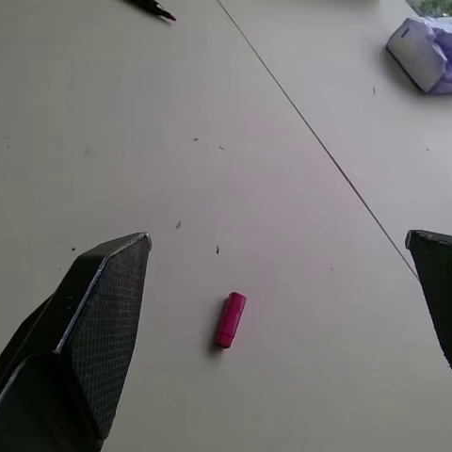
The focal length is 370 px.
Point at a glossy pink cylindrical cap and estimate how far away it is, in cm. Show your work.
Position in the image: (235, 301)
Opposite edges: (220, 347), (238, 294)
Size in pixels = sqrt((238 - 220)^2 + (347 - 294)^2) = 56 px
True size ≈ 3.1 cm
Distance = focal length * true size / size in pixels = 370 * 3.1 / 56 = 20.5 cm
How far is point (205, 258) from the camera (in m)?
0.24
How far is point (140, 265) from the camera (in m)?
0.10
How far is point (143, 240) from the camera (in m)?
0.10
